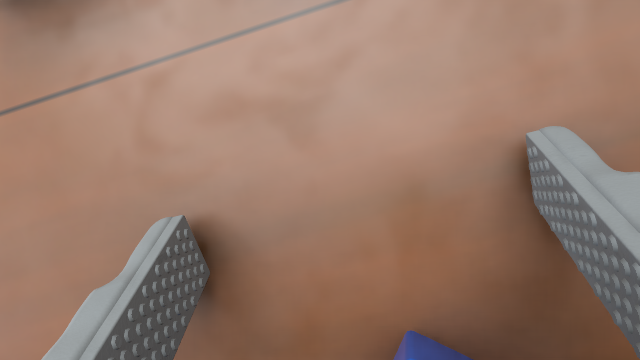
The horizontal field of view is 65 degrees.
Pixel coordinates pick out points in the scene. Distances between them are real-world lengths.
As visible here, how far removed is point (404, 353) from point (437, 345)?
0.016 metres

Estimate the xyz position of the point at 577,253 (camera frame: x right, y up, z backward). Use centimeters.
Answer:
(5.5, -1.6, -10.8)

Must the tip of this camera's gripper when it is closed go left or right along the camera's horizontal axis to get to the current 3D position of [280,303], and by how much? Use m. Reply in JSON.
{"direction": "left", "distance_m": 0.022}

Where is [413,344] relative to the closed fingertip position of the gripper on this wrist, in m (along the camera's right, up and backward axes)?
(0.015, -0.036, 0.012)

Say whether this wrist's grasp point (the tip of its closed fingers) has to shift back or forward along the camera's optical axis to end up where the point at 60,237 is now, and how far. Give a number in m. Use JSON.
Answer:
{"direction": "forward", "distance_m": 0.021}

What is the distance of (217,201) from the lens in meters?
0.157

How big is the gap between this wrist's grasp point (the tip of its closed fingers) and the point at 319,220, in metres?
0.012

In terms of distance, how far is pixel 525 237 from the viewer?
0.141 metres

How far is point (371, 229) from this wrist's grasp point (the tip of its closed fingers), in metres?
0.009

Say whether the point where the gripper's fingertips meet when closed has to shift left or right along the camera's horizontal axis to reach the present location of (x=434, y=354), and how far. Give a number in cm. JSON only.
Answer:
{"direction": "right", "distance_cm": 2.0}

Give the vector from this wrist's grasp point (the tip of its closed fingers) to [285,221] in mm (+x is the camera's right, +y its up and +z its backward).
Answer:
(-20, -5, -8)

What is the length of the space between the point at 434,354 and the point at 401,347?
1.1cm

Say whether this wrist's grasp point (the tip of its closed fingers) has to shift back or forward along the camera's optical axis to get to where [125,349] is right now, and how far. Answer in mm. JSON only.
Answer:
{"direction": "back", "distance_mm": 39}

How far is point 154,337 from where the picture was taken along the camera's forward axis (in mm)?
119

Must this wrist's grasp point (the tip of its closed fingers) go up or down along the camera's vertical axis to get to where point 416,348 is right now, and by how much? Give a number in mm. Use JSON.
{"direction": "down", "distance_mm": 36}

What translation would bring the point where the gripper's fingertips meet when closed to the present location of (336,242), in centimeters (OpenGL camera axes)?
(-0.5, -1.1, -0.5)

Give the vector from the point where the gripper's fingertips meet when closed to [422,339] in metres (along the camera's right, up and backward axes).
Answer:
(0.019, -0.036, 0.005)

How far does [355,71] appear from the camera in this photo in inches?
5.87

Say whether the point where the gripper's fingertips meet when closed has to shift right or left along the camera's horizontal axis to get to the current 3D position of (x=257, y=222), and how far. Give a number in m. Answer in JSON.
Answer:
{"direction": "left", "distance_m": 0.029}
